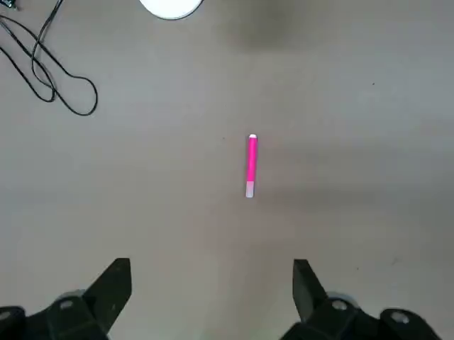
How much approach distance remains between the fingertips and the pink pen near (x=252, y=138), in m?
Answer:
0.424 metres more.
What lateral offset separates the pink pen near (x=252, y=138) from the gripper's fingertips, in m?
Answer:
0.052 metres right or so.
